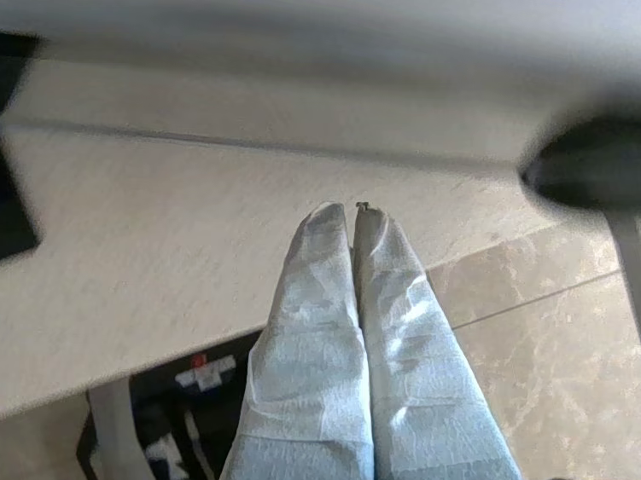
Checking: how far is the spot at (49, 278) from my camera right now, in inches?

roughly 13.5 inches

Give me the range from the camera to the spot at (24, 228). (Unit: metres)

roughly 0.334 metres

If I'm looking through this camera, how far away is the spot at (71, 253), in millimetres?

roughly 341 millimetres

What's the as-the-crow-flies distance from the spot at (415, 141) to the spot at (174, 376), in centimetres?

roughly 73.6 centimetres

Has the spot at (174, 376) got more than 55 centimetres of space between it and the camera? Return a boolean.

true

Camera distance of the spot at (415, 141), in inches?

roughly 14.0 inches

